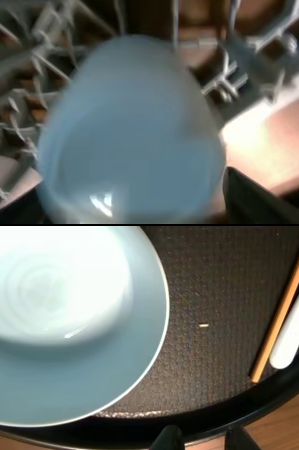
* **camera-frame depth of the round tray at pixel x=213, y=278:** 21.3 centimeters
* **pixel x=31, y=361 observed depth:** 20.3 centimeters
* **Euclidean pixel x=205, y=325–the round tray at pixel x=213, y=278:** 3.4 centimeters
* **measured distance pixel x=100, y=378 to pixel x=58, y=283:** 6.0 centimeters
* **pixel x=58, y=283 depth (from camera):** 19.6 centimeters
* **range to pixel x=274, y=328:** 22.9 centimeters
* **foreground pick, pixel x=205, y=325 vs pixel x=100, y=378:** Pixel x=100, y=378
